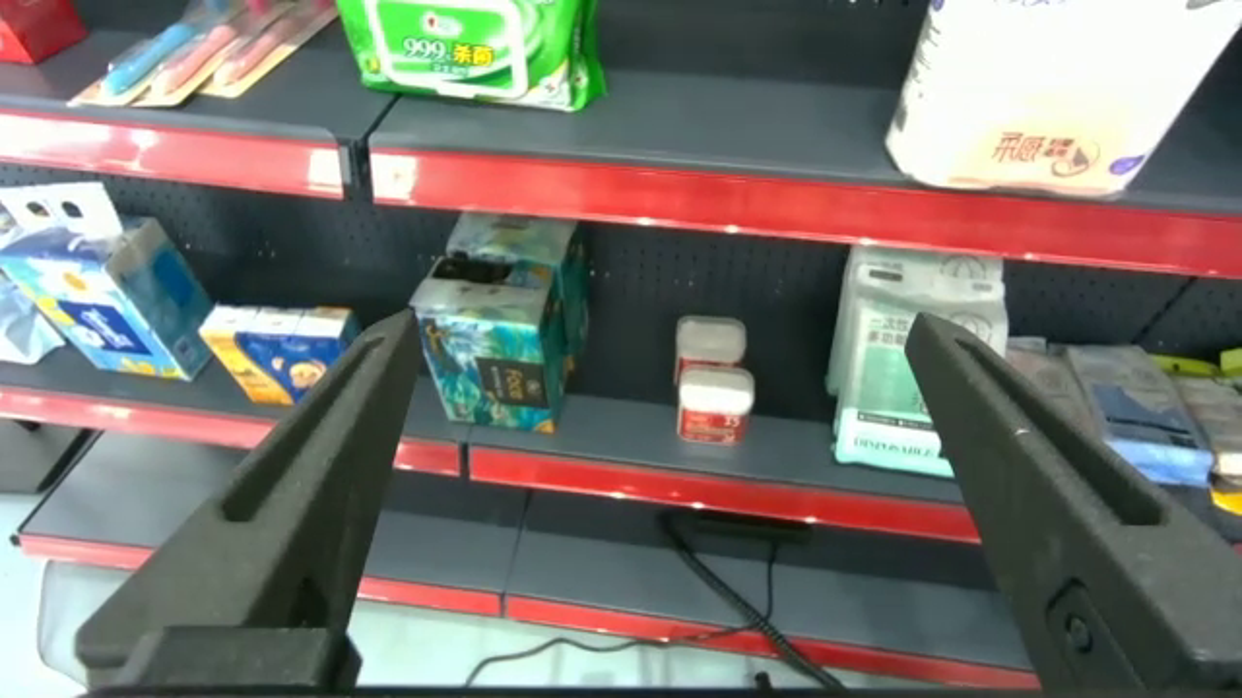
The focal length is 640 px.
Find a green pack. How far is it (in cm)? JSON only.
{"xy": [476, 49], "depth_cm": 44.5}
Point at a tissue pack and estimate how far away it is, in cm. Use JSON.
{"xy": [278, 346], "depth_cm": 67.3}
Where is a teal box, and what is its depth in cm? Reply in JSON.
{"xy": [486, 303], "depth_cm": 62.1}
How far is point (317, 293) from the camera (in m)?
0.892
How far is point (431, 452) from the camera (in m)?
0.734
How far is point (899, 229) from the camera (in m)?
0.433
